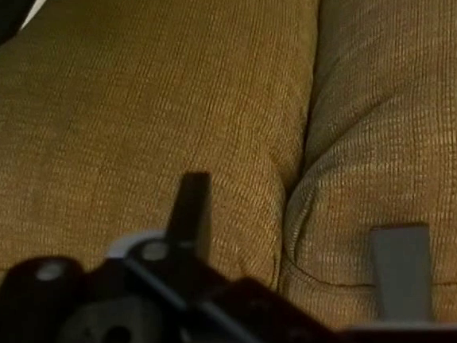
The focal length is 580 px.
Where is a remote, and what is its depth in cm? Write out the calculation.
Position in the image: (404, 265)
Edge pixels: (372, 277), (431, 273)
Apparent size = √((431 − 372)² + (277 − 273)²) = 59 px
True size ≈ 4.8 cm
Distance from the camera = focal length × true size ÷ apparent size = 580 × 4.8 ÷ 59 = 47.2 cm
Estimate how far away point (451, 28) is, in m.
0.55
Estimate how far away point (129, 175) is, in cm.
51.3
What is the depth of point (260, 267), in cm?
51.4
